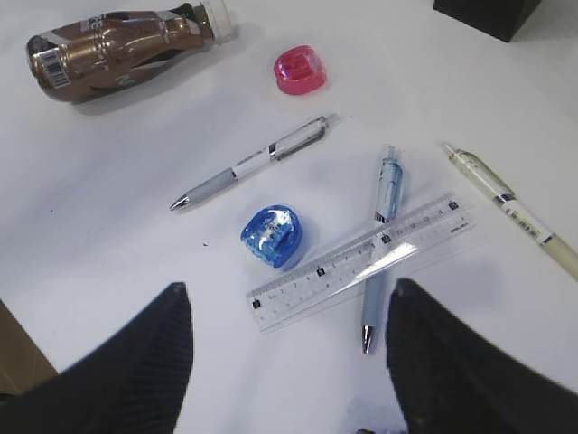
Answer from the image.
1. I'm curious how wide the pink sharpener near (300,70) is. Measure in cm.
4.0 cm
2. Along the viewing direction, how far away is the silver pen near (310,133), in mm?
347 mm
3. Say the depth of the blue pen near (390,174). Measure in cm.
32.3 cm
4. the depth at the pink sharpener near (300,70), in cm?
36.4 cm
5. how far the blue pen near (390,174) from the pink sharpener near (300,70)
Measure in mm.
117 mm
